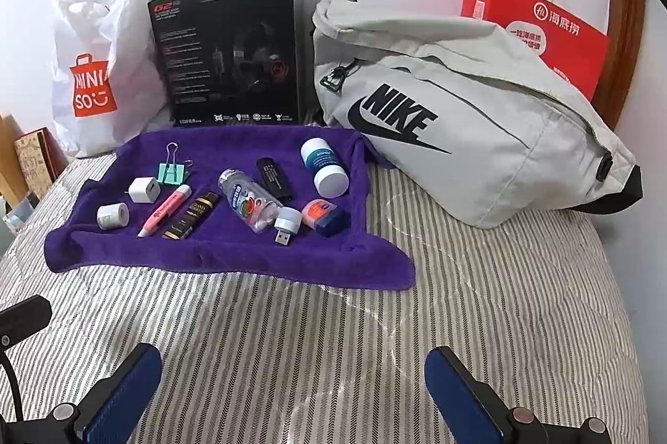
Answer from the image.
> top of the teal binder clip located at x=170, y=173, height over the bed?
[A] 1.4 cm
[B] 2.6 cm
[B]
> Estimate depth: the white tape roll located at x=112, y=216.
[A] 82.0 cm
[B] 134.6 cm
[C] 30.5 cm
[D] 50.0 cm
[C]
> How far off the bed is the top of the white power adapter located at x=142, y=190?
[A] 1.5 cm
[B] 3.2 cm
[B]
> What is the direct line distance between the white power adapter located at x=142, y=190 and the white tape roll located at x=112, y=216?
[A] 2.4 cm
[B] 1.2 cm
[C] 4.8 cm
[C]
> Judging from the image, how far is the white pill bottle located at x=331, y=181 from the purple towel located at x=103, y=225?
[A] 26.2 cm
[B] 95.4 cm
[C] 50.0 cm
[A]
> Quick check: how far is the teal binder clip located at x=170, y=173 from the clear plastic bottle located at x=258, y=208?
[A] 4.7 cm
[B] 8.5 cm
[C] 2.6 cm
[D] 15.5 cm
[D]
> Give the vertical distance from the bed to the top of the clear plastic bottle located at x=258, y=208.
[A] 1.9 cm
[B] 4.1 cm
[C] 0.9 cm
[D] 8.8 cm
[B]
